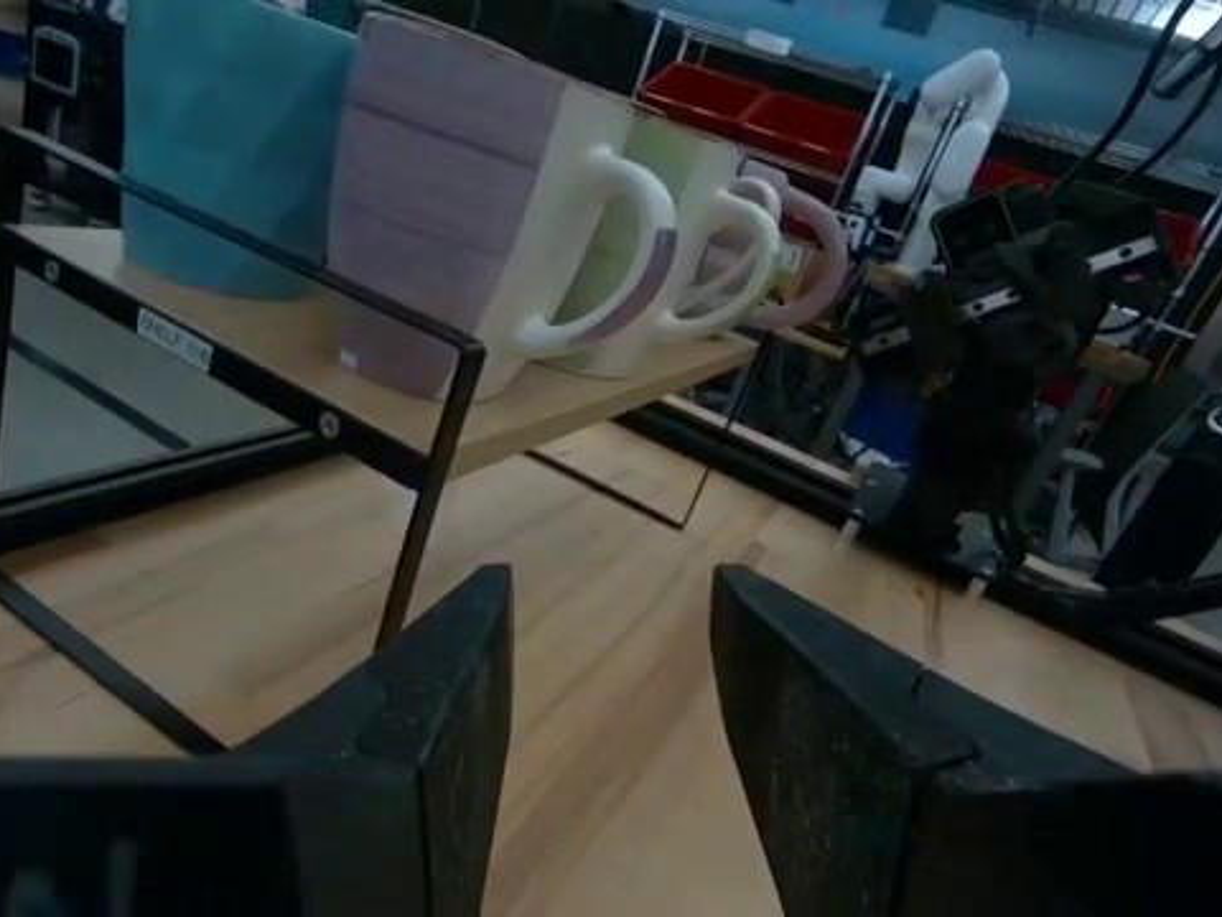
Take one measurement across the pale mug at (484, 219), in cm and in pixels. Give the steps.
True span ~ 10.1 cm
Edges: (336, 156), (655, 292)
Span in the image = sqrt((655 - 336)**2 + (292 - 156)**2) = 347 px
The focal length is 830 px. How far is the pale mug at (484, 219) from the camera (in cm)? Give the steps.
Distance = focal length * true span / span in the image = 830 * 10.1 / 347 = 24.2 cm
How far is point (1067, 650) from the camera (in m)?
0.639
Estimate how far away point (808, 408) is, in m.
3.442
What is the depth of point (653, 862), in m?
0.317
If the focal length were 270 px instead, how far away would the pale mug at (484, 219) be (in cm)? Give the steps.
Distance = focal length * true span / span in the image = 270 * 10.1 / 347 = 7.9 cm
